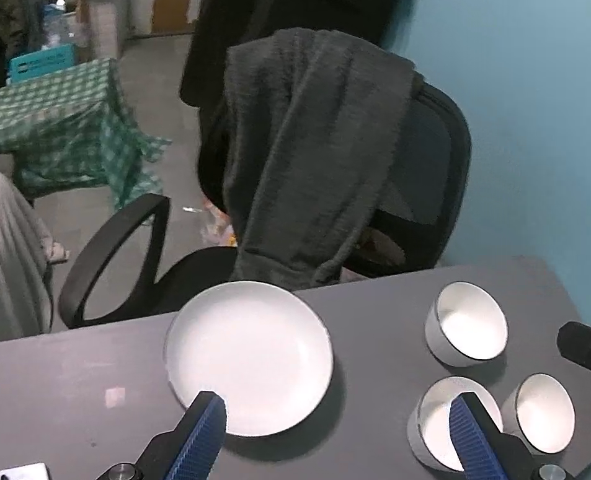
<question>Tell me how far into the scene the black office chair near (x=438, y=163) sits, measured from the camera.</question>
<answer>~52.8 centimetres</answer>
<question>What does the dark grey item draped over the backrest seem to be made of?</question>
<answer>It seems to be made of soft fabric.</answer>
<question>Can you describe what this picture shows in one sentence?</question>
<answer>A gripper's dark fingers reach over a grey table holding a round white plate and three white cups, with a black chair draped in dark grey cloth behind it.</answer>
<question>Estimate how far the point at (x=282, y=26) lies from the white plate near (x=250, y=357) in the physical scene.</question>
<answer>~84.4 centimetres</answer>
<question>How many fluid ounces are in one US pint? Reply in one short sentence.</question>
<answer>There are 16 US fluid ounces in one US pint.</answer>
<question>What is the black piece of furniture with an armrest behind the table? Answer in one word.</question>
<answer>Chair</answer>
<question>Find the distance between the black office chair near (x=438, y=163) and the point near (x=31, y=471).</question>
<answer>~65.1 centimetres</answer>
